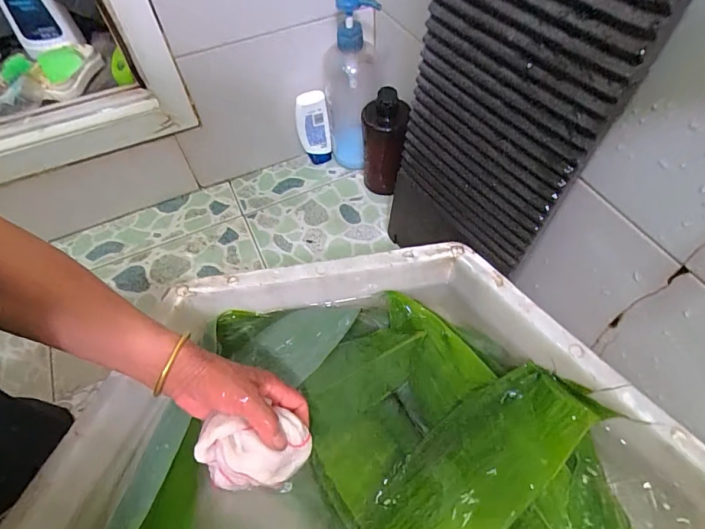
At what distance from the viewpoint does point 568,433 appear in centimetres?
37.8

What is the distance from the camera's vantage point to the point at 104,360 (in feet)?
1.12

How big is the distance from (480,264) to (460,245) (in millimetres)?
35

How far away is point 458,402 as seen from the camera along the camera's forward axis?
1.377 feet

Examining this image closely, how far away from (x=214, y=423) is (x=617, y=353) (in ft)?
1.27

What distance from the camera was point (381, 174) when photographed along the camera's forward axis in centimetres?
65.8

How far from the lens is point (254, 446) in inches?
14.14

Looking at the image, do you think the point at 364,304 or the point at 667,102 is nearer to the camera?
the point at 667,102

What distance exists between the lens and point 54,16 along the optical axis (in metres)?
0.63

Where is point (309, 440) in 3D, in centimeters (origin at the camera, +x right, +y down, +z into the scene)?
(-4.0, 16.2, 38.2)

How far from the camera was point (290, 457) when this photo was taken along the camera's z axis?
37.2cm

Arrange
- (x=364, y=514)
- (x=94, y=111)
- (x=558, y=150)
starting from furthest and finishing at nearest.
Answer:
1. (x=94, y=111)
2. (x=364, y=514)
3. (x=558, y=150)

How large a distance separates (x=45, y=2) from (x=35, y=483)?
660 millimetres

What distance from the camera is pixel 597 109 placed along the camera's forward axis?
29.0 centimetres

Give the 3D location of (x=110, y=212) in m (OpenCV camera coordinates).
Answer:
(-0.384, -0.083, 0.657)

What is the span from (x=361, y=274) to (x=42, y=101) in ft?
1.74

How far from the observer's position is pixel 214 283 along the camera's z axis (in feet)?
1.50

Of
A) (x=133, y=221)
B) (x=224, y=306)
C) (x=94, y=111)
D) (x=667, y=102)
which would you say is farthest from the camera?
(x=133, y=221)

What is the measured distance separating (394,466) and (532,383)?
159mm

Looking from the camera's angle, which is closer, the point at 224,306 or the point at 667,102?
the point at 667,102

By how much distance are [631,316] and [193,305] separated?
0.44 metres

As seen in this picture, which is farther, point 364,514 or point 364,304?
point 364,304

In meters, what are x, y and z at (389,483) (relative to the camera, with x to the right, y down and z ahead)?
(0.035, 0.203, 0.384)
